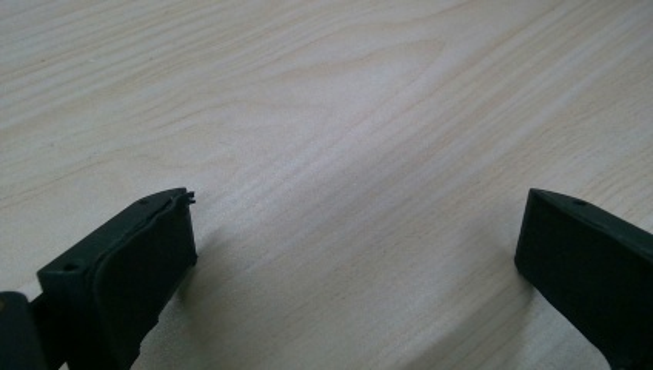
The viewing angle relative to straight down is 26 degrees.
